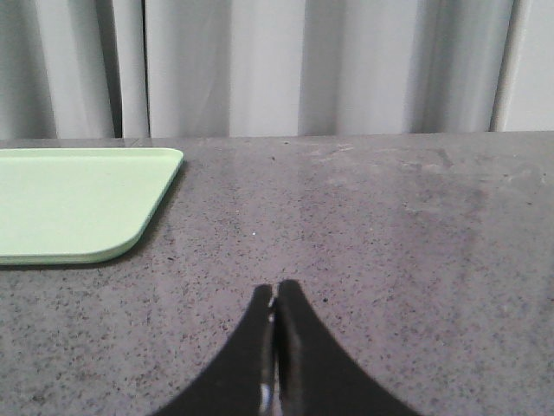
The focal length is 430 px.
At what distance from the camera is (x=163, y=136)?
2.181ft

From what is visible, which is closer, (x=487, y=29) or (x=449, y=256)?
(x=449, y=256)

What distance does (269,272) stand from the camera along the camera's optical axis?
311mm

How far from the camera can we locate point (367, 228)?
37.5 centimetres

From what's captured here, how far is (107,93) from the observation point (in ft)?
2.121

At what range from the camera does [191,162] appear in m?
0.546

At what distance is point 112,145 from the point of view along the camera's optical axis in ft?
2.063

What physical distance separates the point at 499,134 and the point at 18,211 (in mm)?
644

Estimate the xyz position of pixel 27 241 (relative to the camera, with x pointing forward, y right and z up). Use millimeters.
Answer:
(352, -202, -36)

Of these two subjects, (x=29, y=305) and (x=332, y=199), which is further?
(x=332, y=199)

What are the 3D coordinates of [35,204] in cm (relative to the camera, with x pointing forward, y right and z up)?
(41.6, -23.2, -0.7)

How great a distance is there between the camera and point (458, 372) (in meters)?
0.224

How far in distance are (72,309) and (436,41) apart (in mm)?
586

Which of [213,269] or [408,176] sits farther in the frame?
[408,176]

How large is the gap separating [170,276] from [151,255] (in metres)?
0.038

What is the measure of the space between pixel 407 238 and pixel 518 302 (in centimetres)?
9.8

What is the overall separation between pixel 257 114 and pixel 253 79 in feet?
0.178

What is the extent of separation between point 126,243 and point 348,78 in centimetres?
44.0

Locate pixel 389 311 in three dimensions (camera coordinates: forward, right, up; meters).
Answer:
(0.269, 0.072, -0.071)

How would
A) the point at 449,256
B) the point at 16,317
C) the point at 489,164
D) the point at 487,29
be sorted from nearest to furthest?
1. the point at 16,317
2. the point at 449,256
3. the point at 489,164
4. the point at 487,29

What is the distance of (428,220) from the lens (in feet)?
1.274

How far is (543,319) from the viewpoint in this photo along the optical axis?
262 millimetres

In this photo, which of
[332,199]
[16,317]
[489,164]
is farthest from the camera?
[489,164]
